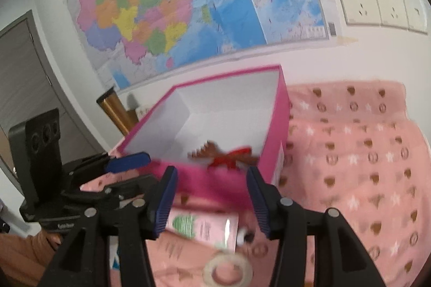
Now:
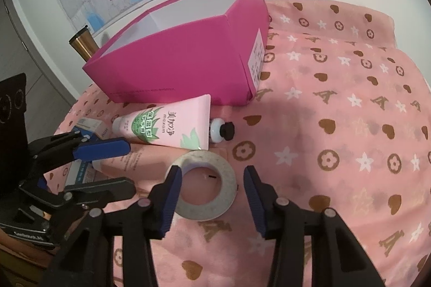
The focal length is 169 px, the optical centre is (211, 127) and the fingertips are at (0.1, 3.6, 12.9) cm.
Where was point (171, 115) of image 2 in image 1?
[207, 224]
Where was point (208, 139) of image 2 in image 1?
[235, 245]
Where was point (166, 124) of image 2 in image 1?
[203, 230]
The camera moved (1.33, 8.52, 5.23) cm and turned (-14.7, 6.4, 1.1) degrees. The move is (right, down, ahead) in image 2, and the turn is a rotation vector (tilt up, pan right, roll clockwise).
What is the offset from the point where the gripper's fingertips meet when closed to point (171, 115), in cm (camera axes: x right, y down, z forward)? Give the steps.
In image 1: (207, 224)
Lens distortion: too large to triangulate
Depth by eye: about 16.1 cm
Right of the camera = (x - centre x) * depth / focal length = (171 - 211) * 16.1 / 169 = -3.8 cm
Down from the camera = (y - centre y) * depth / focal length = (115 - 127) * 16.1 / 169 = -1.1 cm
From the fingertips = (right, down, depth) - fingertips = (-3.8, -1.1, 16.1) - (0.1, 3.6, 12.9) = (-3.9, -4.7, 3.2) cm
Would the fingertips close on that exact spot? no
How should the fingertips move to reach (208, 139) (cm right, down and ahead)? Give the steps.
In image 1: (235, 245)
Lens distortion: too large to triangulate
Depth by eye: about 14.8 cm
Right of the camera = (x - centre x) * depth / focal length = (208 - 211) * 14.8 / 169 = -0.3 cm
Down from the camera = (y - centre y) * depth / focal length = (139 - 127) * 14.8 / 169 = 1.1 cm
From the fingertips = (right, down, depth) - fingertips = (-0.3, 1.1, 14.8) - (0.1, 3.6, 12.9) = (-0.4, -2.5, 1.9) cm
Would the fingertips close on that exact spot? no
